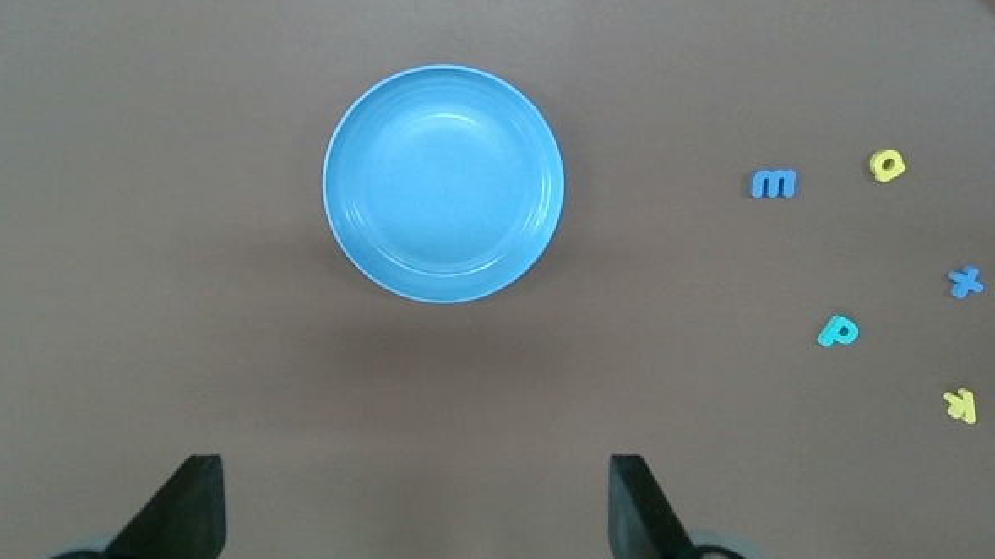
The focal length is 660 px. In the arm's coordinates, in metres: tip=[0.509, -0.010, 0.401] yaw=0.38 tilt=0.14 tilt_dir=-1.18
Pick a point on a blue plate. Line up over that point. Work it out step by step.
Blue plate: at (445, 168)
Going straight down, the gripper lands at: (446, 190)
Offset right in the picture: about -0.001 m
Offset up in the picture: about 0.020 m
Picture right, in the arm's axes = (cos(yaw), sin(yaw)) = (cos(0.38), sin(0.38)) = (0.929, 0.371)
Picture up, in the arm's axes = (-sin(yaw), cos(yaw)) = (-0.371, 0.929)
Move = offset right * picture right + offset up * picture up = -0.001 * (0.929, 0.371) + 0.020 * (-0.371, 0.929) = (-0.008, 0.018) m
New position = tip + move = (0.509, -0.010) + (-0.008, 0.018) = (0.501, 0.008) m
Length of the move = sqrt((-0.008)^2 + 0.018^2) = 0.01970 m
Lined up already (within 0.02 m)? 0.01970 < 0.02, so yes
